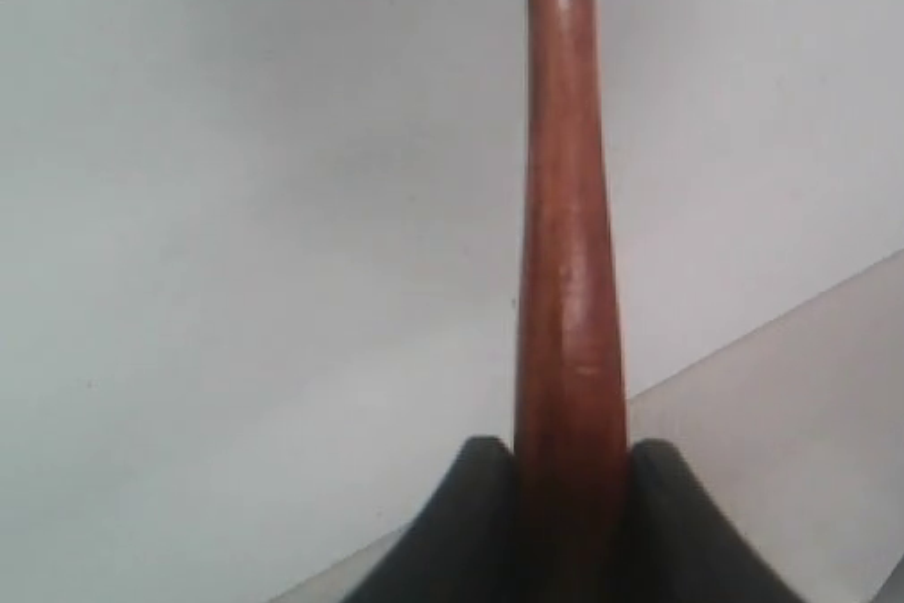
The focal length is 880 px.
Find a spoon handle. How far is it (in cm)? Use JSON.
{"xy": [570, 278], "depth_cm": 11.1}
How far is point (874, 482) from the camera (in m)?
0.80
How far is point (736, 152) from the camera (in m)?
0.35
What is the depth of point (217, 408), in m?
0.30
